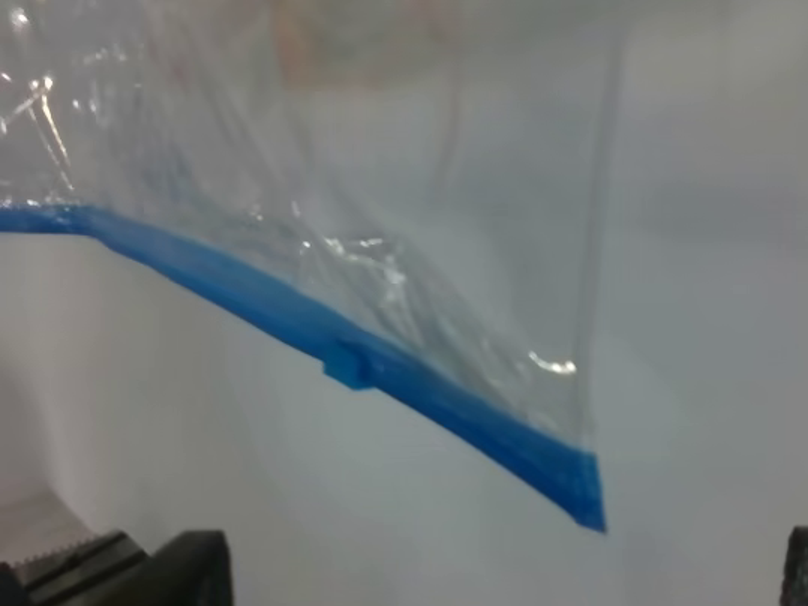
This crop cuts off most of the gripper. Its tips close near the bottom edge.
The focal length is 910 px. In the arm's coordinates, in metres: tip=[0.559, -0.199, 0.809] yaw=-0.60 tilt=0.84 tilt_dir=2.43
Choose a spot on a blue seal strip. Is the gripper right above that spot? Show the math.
Blue seal strip: pixel (514, 453)
Spot straight below the gripper: (801, 426)
Error right in the image ≈ -0.076 m
Error up in the image ≈ -0.032 m
Image right, in the arm's axes = (cos(yaw), sin(yaw)) = (cos(-0.60), sin(-0.60)) = (0.825, -0.565)
Image up, in the arm's axes = (-sin(yaw), cos(yaw)) = (0.565, 0.825)
Move = error right * image right + error up * image up = -0.076 * (0.825, -0.565) + (-0.032) * (0.565, 0.825) = (-0.081, 0.017) m
New position = tip + move = (0.559, -0.199) + (-0.081, 0.017) = (0.478, -0.182) m
Distance to move = sqrt((-0.081)^2 + 0.017^2) = 0.083 m
Lined up (within 0.02 m)? 0.083 >= 0.02, so no
